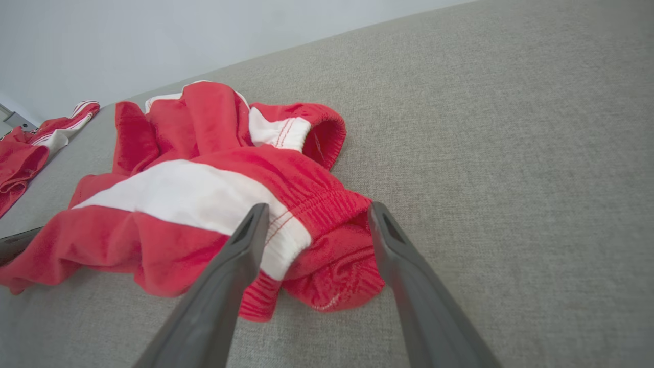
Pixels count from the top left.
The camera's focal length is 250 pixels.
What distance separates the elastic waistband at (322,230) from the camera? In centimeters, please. Somewhere near 10.9 centimeters.
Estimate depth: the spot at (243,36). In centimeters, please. Close to 47.9 centimeters.
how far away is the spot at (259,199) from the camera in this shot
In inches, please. The camera is 4.4 inches from the spot at (259,199).
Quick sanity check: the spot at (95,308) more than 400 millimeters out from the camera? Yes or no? no
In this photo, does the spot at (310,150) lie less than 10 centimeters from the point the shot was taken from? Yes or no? no
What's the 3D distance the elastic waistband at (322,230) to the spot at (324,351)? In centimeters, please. 5.4 centimeters or so.
